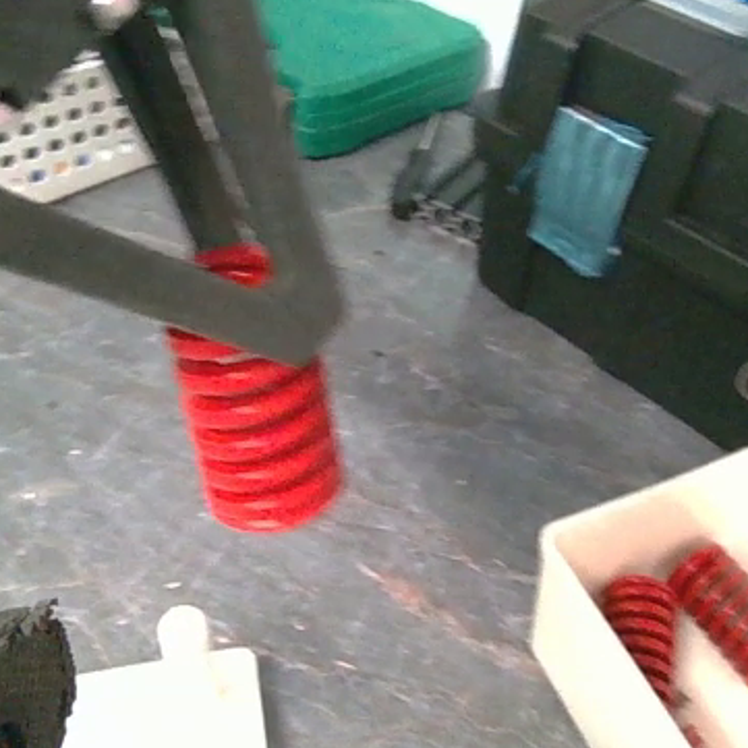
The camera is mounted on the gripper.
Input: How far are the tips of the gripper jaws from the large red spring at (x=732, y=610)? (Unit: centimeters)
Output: 25.4
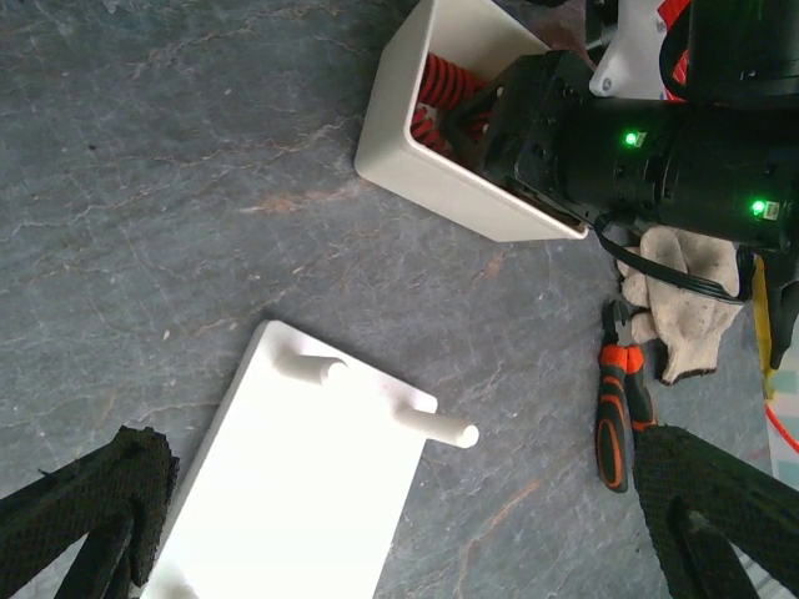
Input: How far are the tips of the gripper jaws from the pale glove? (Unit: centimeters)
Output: 42.7
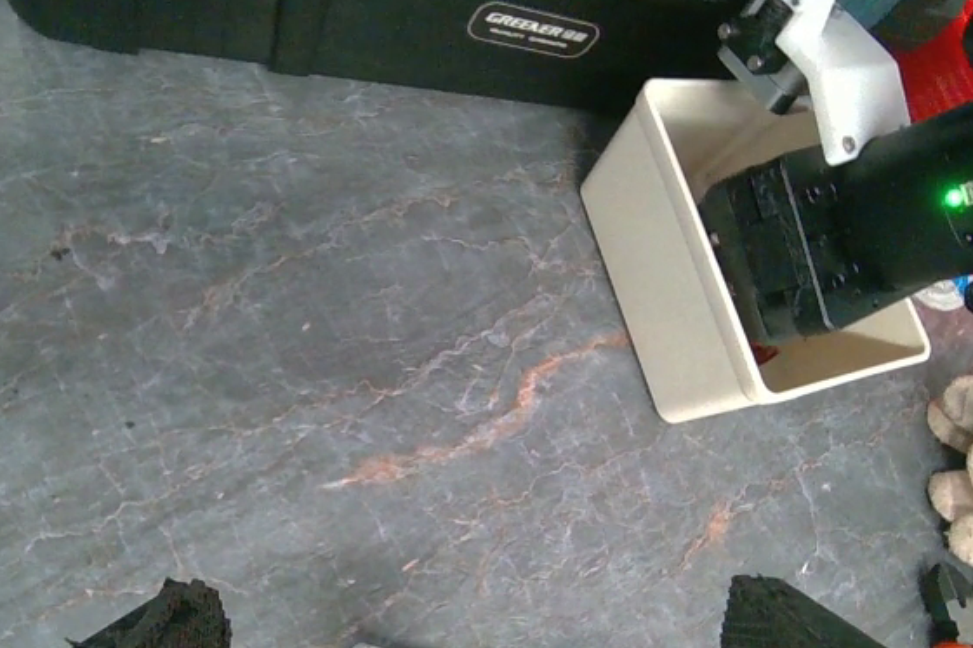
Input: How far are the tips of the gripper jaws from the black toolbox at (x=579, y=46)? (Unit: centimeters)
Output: 30.0
